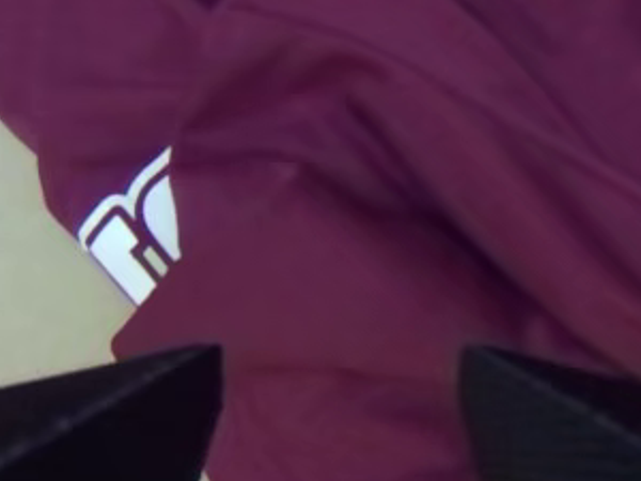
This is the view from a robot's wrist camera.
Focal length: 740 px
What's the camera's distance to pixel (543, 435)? Close to 7.6 centimeters.
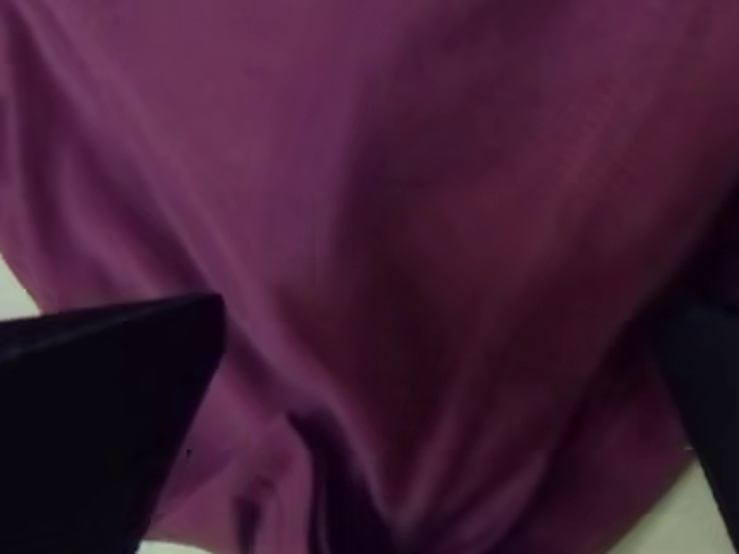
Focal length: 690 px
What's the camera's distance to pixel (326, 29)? Close to 10.9 centimeters.
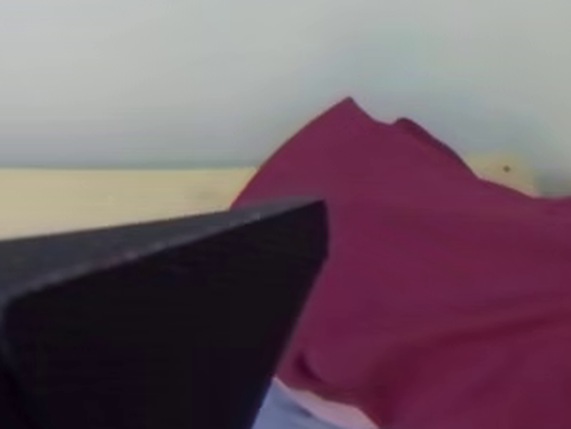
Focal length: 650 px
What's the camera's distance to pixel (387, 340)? Close to 26.3 centimeters.
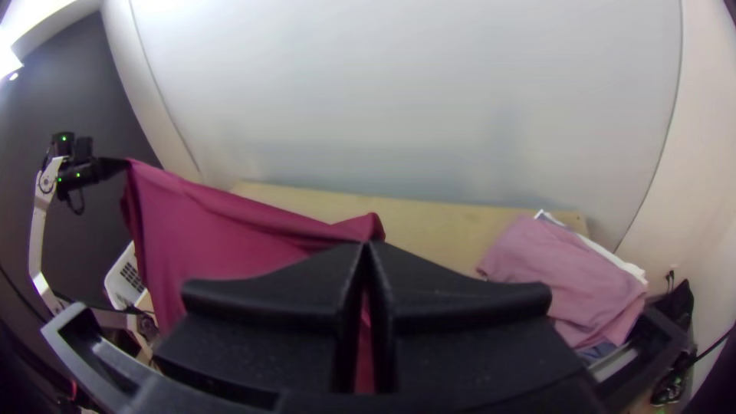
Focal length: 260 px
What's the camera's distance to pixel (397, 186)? Close to 77.2 centimeters.
